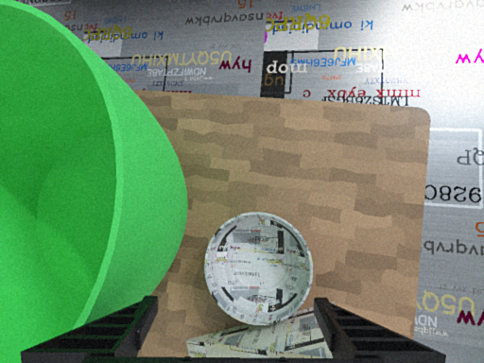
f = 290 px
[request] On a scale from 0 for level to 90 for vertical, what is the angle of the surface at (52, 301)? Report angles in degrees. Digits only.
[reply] 70
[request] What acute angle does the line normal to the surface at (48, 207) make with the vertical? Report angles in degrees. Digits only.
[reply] 0
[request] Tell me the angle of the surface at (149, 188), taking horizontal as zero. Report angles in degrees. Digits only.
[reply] 87
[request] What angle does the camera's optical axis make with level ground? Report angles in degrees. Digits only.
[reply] 76
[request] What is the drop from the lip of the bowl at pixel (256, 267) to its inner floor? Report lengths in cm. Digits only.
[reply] 3.3
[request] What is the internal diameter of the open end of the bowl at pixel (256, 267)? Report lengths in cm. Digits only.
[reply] 8.9
